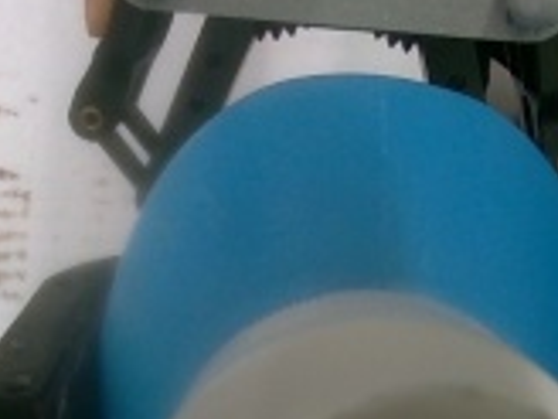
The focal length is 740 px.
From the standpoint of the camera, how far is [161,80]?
0.400 meters

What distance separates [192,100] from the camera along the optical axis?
0.514 ft

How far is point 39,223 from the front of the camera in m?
0.402

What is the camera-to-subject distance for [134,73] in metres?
0.156

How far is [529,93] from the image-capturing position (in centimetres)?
15.5

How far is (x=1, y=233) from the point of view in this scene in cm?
40.2

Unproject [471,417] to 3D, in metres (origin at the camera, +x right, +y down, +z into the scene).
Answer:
(0.014, 0.015, 0.052)

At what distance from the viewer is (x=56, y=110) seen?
400mm

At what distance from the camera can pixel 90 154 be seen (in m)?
0.401

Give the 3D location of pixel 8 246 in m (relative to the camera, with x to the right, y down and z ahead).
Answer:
(-0.150, 0.021, 0.402)

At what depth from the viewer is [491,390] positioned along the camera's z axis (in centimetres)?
5.2
